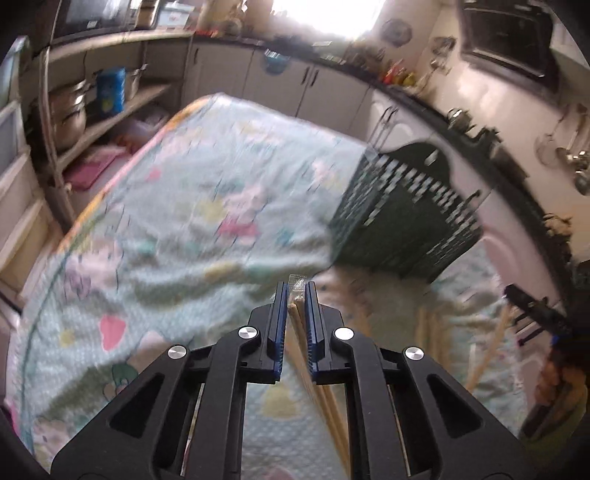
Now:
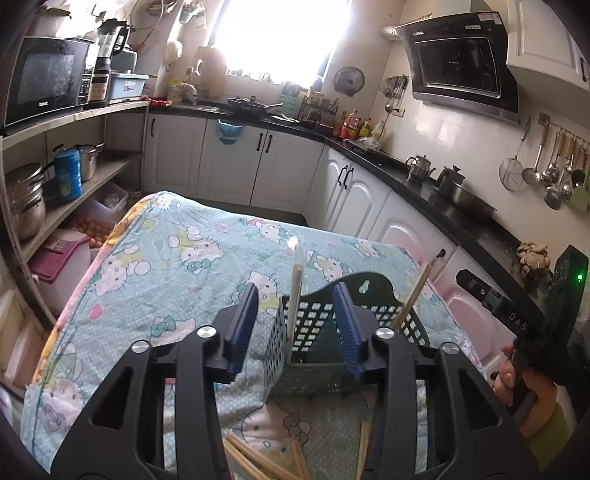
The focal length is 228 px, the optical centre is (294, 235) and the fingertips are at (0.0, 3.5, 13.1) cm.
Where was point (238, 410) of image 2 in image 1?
[307, 266]
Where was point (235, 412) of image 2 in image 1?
[304, 268]
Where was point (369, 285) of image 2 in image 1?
[437, 157]
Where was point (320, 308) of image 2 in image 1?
[394, 168]
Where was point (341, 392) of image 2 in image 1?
[399, 271]
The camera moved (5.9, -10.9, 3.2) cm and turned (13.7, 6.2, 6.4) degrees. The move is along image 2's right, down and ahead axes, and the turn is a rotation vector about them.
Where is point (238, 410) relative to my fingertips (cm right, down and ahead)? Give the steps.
Same point in image 1: (307, 266)
Lens distortion: too large to triangulate
Depth by eye: about 19.6 cm
Right of the camera: about -6.4 cm
Down from the camera: about 19.8 cm
Offset = (right, down, depth) - fingertips = (-6.4, 19.8, 19.6) - (0.0, 3.5, 13.1) = (-6.4, 16.3, 6.5) cm
Between the fingers? no
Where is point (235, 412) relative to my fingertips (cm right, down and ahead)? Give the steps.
Same point in image 1: (304, 268)
Lens distortion: too large to triangulate
Depth by eye: about 19.2 cm
Right of the camera: about -6.7 cm
Down from the camera: about 19.9 cm
Offset = (right, down, depth) - fingertips = (-6.7, 19.9, 19.2) - (0.0, 3.5, 13.1) = (-6.7, 16.4, 6.1) cm
Between the fingers? no
